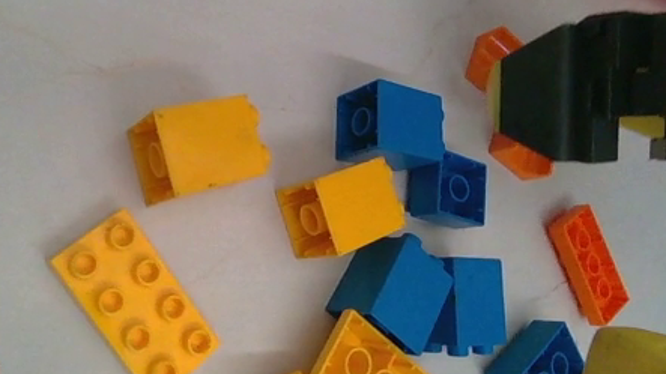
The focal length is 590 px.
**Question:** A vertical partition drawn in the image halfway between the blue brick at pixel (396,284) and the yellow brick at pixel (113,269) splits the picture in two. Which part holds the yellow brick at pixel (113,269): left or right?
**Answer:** Left

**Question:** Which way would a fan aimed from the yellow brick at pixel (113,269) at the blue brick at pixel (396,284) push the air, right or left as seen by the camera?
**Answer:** Right

